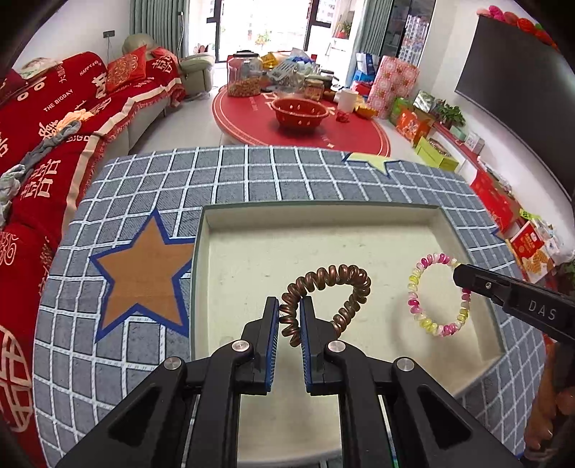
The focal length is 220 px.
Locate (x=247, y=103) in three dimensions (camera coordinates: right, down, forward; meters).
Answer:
(-0.171, -0.572, 0.748)

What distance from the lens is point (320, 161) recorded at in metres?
0.324

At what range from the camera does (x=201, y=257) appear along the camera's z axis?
0.177 m

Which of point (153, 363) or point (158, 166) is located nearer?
point (153, 363)

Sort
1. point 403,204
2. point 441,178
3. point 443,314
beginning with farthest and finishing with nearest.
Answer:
1. point 441,178
2. point 403,204
3. point 443,314

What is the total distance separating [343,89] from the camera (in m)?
0.764

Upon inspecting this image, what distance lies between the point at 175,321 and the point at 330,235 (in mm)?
172

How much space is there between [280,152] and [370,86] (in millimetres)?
2547

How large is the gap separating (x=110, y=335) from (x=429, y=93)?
2988 millimetres

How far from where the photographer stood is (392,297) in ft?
0.643

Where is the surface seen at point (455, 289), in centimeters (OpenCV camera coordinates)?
(20.1, 5.2, 21.2)

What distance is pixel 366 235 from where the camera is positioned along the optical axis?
0.238m

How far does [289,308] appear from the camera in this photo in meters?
0.123

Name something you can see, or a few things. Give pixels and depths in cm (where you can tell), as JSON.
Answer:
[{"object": "brown coil bracelet", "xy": [325, 299]}, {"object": "cream tray", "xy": [323, 223], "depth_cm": 23.4}]

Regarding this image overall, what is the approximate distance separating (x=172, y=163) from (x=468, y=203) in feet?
1.774

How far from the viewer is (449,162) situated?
139.6 cm

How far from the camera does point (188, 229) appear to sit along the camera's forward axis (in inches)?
8.60

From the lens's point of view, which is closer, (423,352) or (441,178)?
(423,352)
